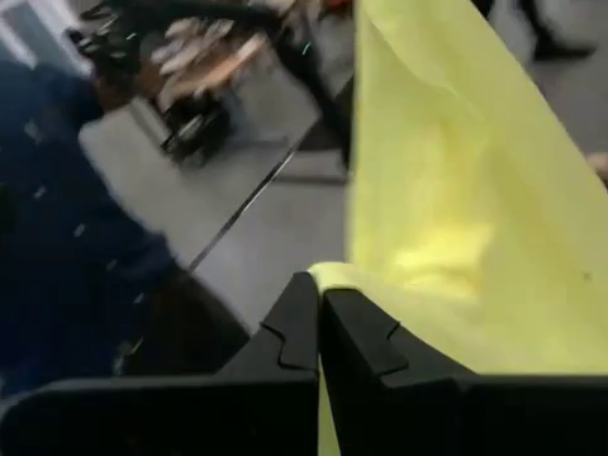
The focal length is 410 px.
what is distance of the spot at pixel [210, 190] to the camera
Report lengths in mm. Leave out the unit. 3065
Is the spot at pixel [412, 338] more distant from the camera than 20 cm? Nope.
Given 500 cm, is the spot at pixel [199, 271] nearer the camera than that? Yep.
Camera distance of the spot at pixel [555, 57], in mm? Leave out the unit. 2495
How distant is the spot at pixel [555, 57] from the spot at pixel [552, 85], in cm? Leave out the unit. 28.5
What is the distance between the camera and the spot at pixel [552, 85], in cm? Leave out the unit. 234.2
